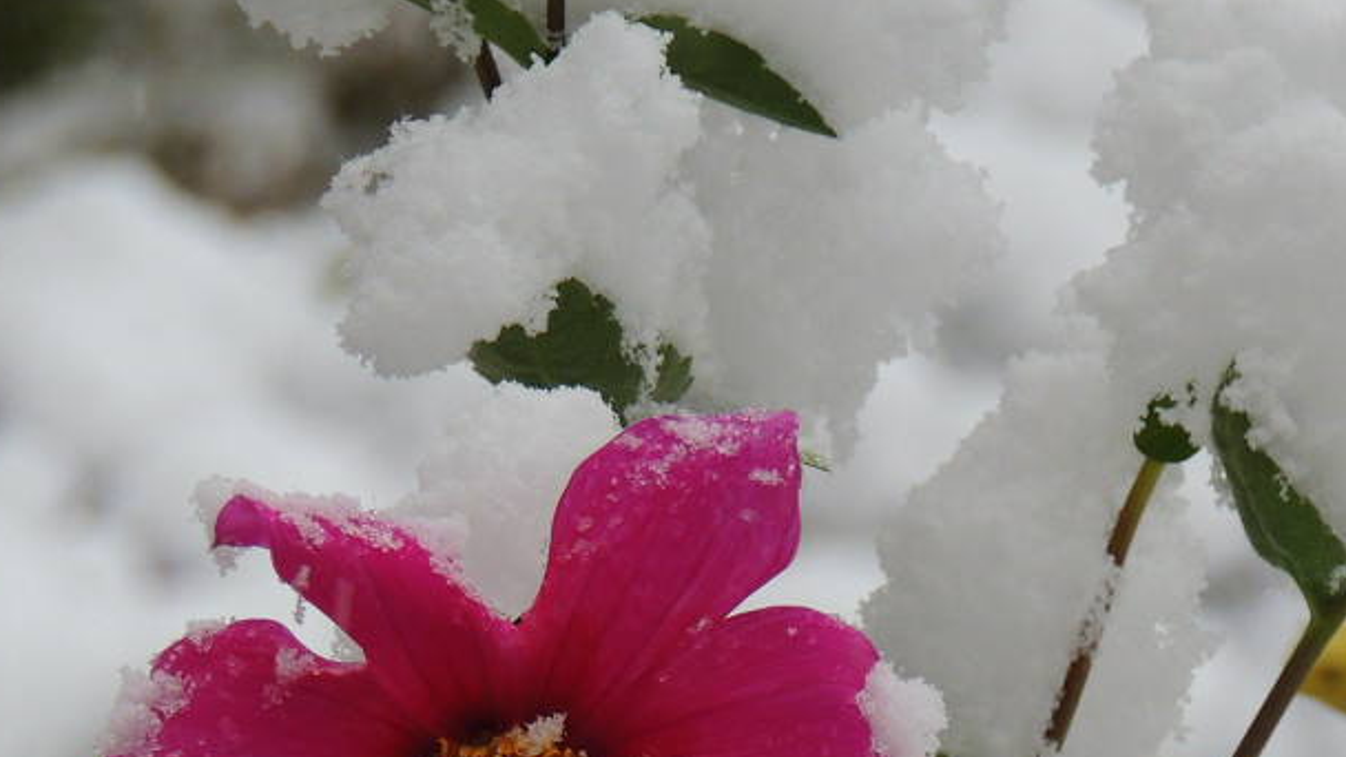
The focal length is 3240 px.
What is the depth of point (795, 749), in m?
0.295
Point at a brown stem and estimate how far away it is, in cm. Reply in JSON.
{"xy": [1309, 656], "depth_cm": 34.8}
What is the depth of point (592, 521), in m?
0.288
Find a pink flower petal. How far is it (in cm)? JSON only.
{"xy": [390, 612], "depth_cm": 29.3}
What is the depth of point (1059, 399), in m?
0.377
